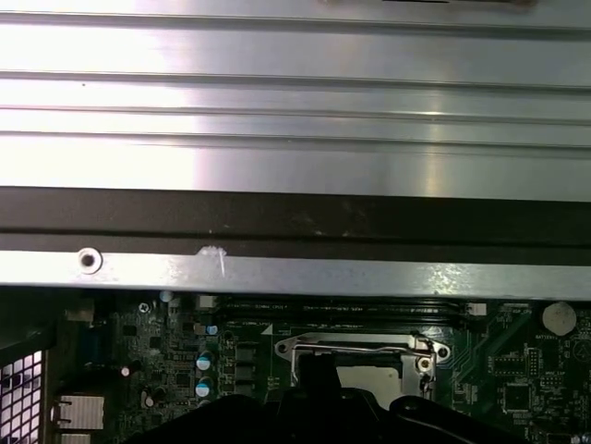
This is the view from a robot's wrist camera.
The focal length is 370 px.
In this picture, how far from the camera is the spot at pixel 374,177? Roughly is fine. About 10 inches
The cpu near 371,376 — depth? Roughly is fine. About 8 inches
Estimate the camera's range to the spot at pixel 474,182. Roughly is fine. About 10 inches
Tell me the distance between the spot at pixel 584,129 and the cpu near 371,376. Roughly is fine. About 8 inches
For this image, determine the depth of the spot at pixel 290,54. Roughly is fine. About 9 inches
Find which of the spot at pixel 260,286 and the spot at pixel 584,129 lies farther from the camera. The spot at pixel 584,129
